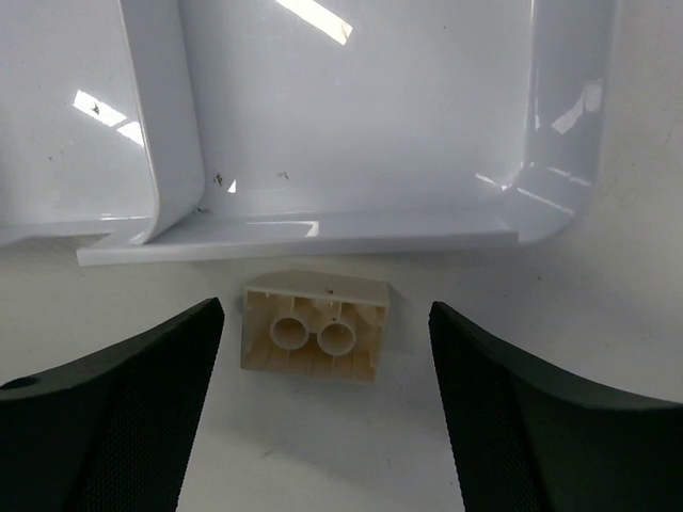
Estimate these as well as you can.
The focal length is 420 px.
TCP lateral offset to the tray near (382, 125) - Right: 0.019 m.
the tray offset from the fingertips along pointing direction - 0.038 m.
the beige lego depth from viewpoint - 0.141 m.
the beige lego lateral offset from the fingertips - Left: 0.003 m.
